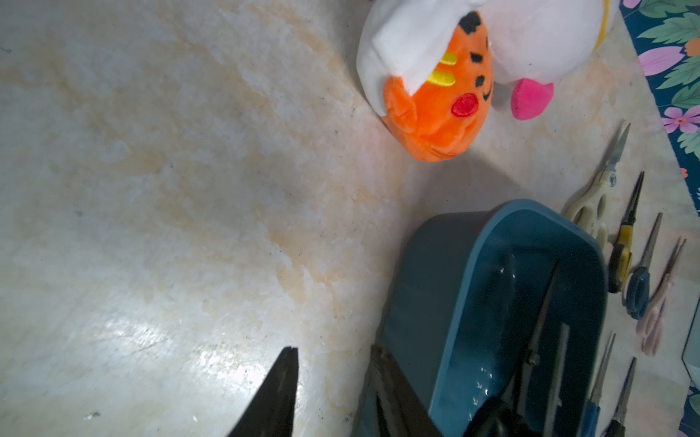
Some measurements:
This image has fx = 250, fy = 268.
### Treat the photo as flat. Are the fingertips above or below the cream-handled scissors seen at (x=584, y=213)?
Below.

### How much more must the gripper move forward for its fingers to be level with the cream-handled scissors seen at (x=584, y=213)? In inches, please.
7.7 in.

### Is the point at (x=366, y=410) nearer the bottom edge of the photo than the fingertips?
Yep.

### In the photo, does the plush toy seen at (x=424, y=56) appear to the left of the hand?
Nope.

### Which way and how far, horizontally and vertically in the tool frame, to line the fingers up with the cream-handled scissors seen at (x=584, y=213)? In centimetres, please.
28.9 cm right, 3.5 cm down.

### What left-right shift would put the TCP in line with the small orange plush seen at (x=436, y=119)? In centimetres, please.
5.1 cm right.

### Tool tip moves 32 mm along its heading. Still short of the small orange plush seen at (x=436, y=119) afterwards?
Yep.

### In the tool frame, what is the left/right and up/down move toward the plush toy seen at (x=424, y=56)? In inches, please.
1.6 in right, 3.9 in up.

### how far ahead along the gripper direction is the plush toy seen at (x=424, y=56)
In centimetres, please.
7.2 cm.

